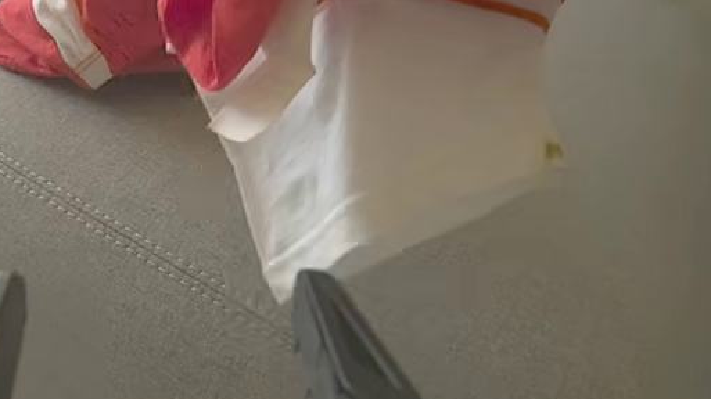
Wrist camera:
<question>What distance separates the seat at column 69, row 287 from the camera? Tell me briefly.</question>
<answer>The distance between the lens and the seat at column 69, row 287 is 34.4 centimeters.</answer>
<question>What distance separates the spot at pixel column 632, row 214 from the camera? Tell me briefly.</question>
<answer>The distance between the lens and the spot at pixel column 632, row 214 is 48.7 centimeters.</answer>
<question>What distance separates the spot at pixel column 111, row 244 from the camera? Tell me briefly.</question>
<answer>The distance between the lens and the spot at pixel column 111, row 244 is 34.2 centimeters.</answer>
<question>What distance separates the spot at pixel column 193, row 178 from the camera? Tell me briefly.</question>
<answer>The distance between the lens and the spot at pixel column 193, row 178 is 37.3 centimeters.</answer>
<question>What distance separates the spot at pixel column 68, row 276 from the camera? Tell me briefly.</question>
<answer>The distance between the lens and the spot at pixel column 68, row 276 is 34.4 centimeters.</answer>
